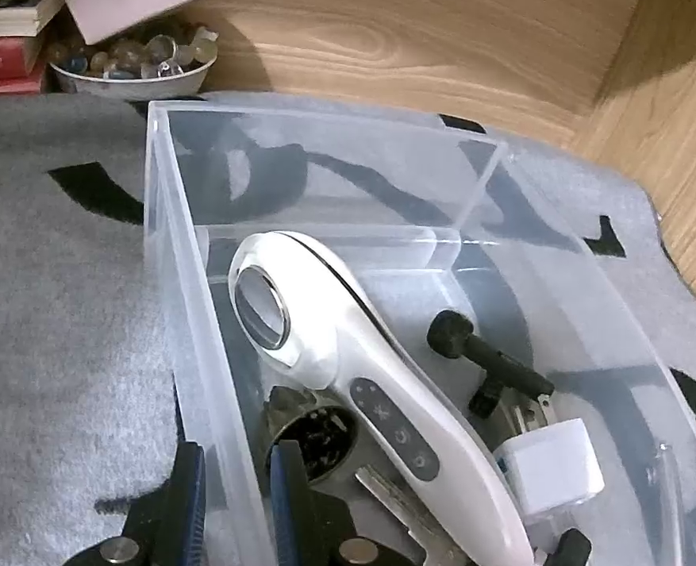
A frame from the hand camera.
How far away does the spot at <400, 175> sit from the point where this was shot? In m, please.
0.212 m

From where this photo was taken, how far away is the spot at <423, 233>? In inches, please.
9.6 in

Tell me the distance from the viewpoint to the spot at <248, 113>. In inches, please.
6.4 in

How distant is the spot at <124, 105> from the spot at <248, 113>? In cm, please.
11.9 cm

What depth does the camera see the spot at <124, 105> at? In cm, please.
23.6 cm

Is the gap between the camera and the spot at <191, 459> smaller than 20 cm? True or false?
true

